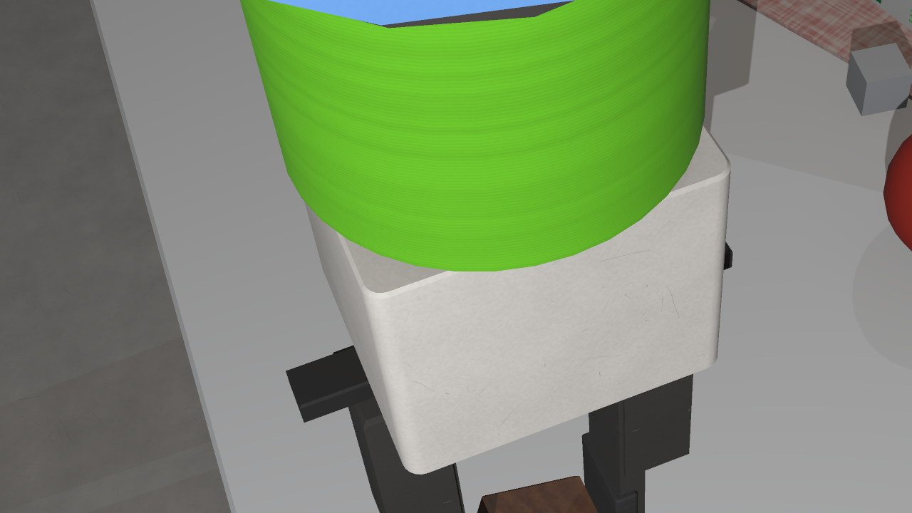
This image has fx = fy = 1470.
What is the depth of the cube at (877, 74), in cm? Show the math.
Physical size ~ 2.9 cm
Edges: (872, 47), (885, 111)
Size in pixels = sqrt((885 - 872)**2 + (111 - 47)**2) = 65 px
Distance = focal length * physical size / size in pixels = 1470 * 2.9 / 65 = 65.6 cm
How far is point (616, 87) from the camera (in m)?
0.209
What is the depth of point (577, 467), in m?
0.554
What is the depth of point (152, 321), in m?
1.539
